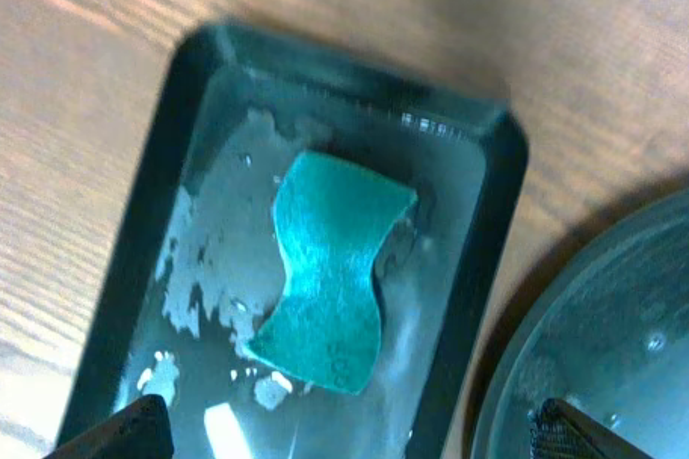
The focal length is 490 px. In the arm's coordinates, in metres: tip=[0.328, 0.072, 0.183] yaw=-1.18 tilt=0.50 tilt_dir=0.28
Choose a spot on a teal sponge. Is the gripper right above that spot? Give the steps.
Teal sponge: pixel (330, 269)
Spot straight below the gripper: (332, 328)
Gap right in the image ≈ -0.002 m
Gap up in the image ≈ 0.030 m
Image right, in the arm's axes = (cos(yaw), sin(yaw)) = (cos(-1.18), sin(-1.18)) = (0.381, -0.925)
Image up, in the arm's axes = (-sin(yaw), cos(yaw)) = (0.925, 0.381)
Move = gap right × image right + gap up × image up = -0.002 × (0.381, -0.925) + 0.030 × (0.925, 0.381) = (0.027, 0.013) m
Target = tip + move = (0.328, 0.072) + (0.027, 0.013) = (0.355, 0.085) m
Length of the move = √(0.027² + 0.013²) = 0.030 m
Lined up (within 0.02 m)? 0.030 ≥ 0.02, so no
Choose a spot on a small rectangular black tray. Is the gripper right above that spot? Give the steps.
Small rectangular black tray: pixel (153, 174)
Spot straight below the gripper: (332, 328)
Gap right in the image ≈ -0.095 m
Gap up in the image ≈ 0.079 m
Image right, in the arm's axes = (cos(yaw), sin(yaw)) = (cos(-1.18), sin(-1.18)) = (0.381, -0.925)
Image up, in the arm's axes = (-sin(yaw), cos(yaw)) = (0.925, 0.381)
Move = gap right × image right + gap up × image up = -0.095 × (0.381, -0.925) + 0.079 × (0.925, 0.381) = (0.037, 0.118) m
Target = tip + move = (0.328, 0.072) + (0.037, 0.118) = (0.365, 0.190) m
Length of the move = √(0.037² + 0.118²) = 0.124 m
Lined up (within 0.02 m)? 0.124 ≥ 0.02, so no
